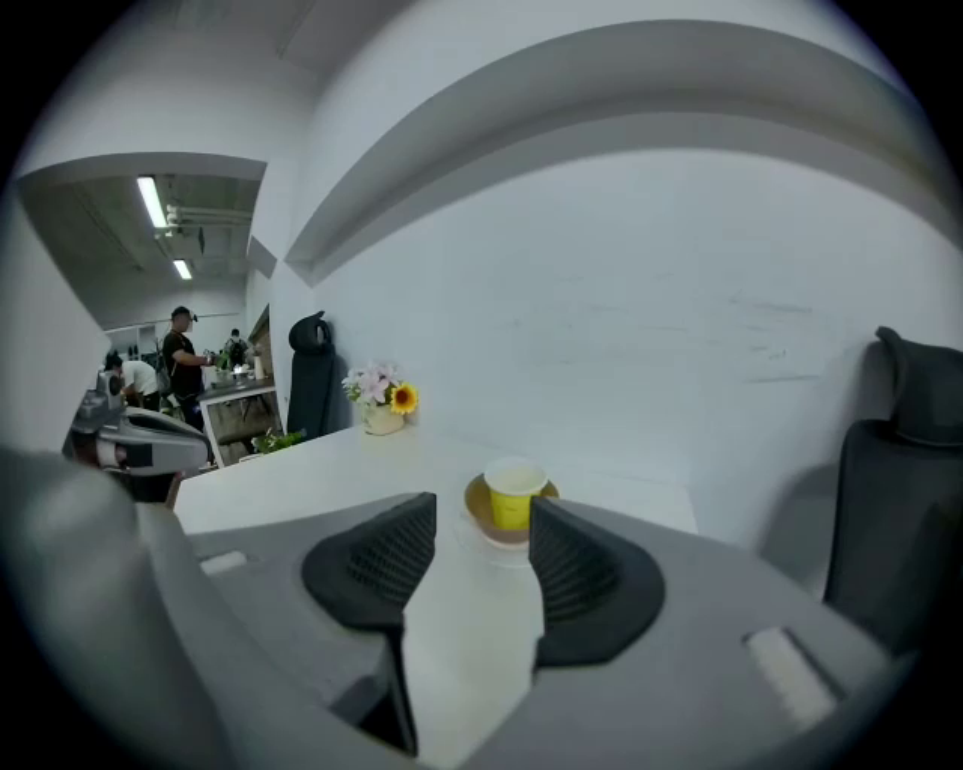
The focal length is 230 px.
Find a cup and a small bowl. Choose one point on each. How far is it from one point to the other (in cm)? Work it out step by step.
Cup: at (513, 480), depth: about 25.7 cm
Small bowl: at (476, 494), depth: about 26.7 cm
Offset in the image plane: about 5.1 cm
Depth offset = 26.7 - 25.7 = 1.0 cm
Straight-line distance = sqrt(offset in the image plane^2 + depth offset^2) = sqrt(5.1^2 + 1.0^2) = 5.2 cm
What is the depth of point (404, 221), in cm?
53.9
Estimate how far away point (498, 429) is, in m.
0.475
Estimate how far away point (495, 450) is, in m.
0.478
